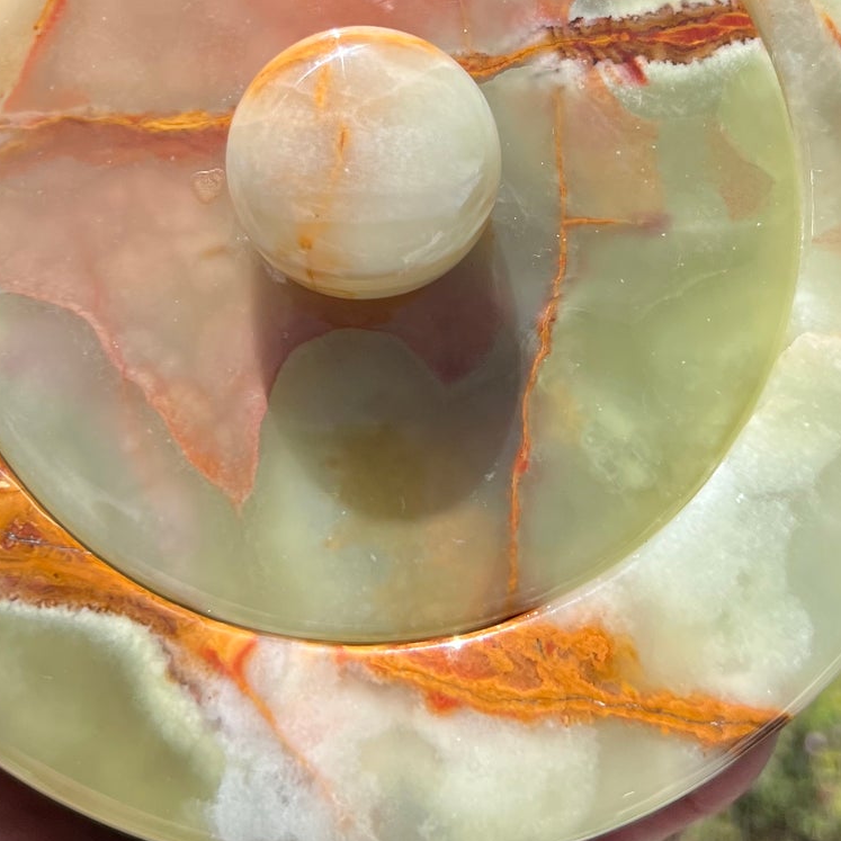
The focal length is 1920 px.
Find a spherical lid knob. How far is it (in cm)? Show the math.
Position in the image: (361, 161)
Edge pixels: (234, 116), (492, 207)
Apparent size = √((492 - 234)² + (207 - 116)²) = 274 px
Real size ≈ 3.7 cm
Depth = focal length × real size / apparent size = 1920 × 3.7 / 274 = 25.9 cm
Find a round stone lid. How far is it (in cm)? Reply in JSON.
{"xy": [361, 235], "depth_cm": 25.4}
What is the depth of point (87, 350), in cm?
27.0
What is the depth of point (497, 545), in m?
0.268
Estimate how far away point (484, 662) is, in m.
0.266
